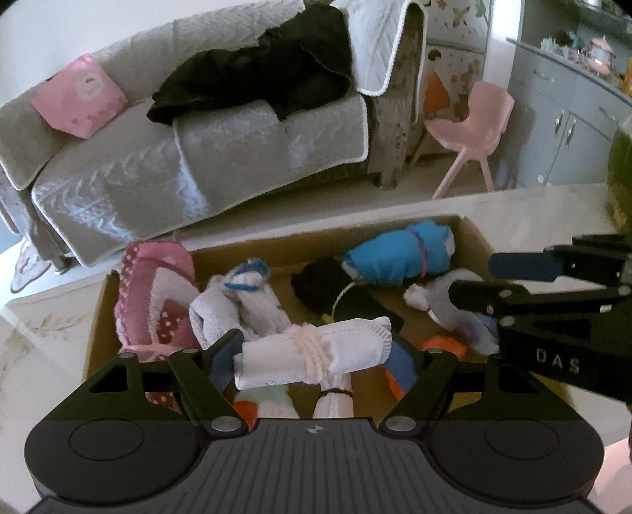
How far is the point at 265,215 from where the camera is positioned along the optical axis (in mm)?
1065

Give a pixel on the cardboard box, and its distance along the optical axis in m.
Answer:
[472, 233], 0.231 m

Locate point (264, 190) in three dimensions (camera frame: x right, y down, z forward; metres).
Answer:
(-0.163, -0.259, 0.944)

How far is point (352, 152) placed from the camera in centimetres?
92.3

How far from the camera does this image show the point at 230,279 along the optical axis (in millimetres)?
185

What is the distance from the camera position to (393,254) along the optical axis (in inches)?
8.73

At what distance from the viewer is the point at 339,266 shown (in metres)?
0.238

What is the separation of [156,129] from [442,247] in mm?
904

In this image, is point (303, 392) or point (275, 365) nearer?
point (275, 365)

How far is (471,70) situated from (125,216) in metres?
1.529

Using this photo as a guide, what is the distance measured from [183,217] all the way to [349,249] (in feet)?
2.759

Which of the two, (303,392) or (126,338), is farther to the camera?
(303,392)

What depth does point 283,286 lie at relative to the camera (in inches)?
9.54

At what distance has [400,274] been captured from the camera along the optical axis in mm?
223

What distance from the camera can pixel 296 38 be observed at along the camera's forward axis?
29.51 inches

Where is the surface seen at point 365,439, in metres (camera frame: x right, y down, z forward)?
(0.011, 0.036, 0.054)

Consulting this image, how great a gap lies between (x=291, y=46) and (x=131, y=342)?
93.9 centimetres

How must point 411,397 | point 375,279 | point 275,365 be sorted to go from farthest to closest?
point 375,279
point 275,365
point 411,397
